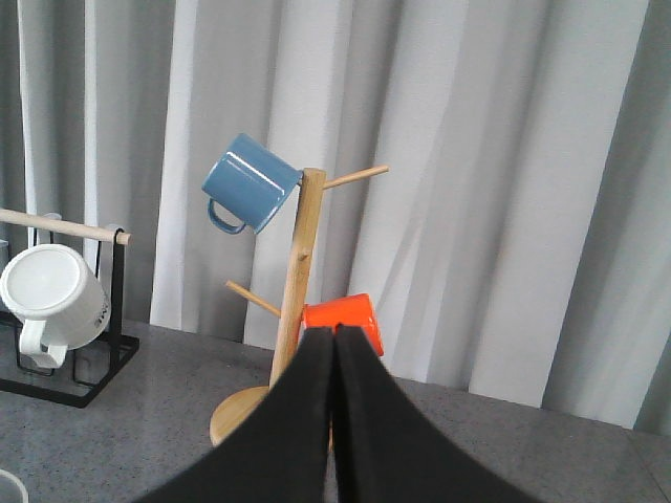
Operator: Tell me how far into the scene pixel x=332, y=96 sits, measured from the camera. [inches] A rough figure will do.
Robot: 24
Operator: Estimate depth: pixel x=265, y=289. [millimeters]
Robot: 706
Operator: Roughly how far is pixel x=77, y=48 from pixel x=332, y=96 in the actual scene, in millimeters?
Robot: 338
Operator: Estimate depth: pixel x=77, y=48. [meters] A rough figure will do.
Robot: 0.66
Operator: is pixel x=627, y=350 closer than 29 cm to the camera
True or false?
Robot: False.
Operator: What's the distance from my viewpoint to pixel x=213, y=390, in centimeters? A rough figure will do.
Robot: 61
